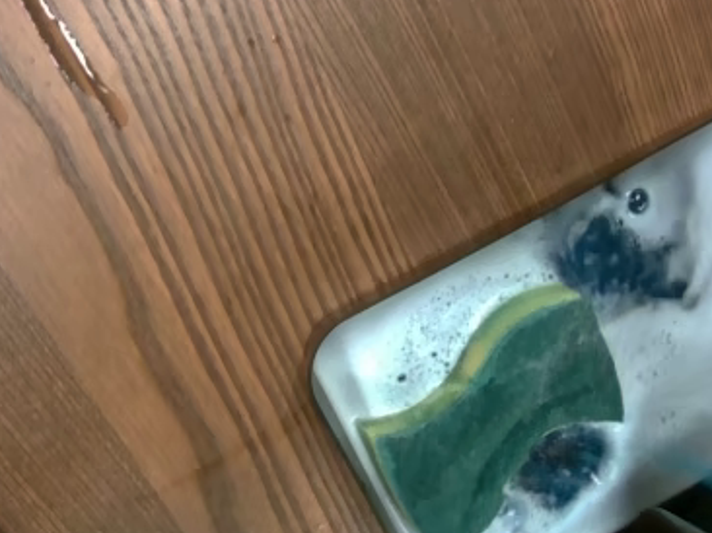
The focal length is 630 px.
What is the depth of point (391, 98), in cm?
26.7
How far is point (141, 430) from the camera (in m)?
0.274
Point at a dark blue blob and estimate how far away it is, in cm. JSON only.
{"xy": [605, 263], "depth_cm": 29.3}
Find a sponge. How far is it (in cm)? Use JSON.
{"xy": [532, 382], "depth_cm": 26.5}
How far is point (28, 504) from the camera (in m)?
0.271
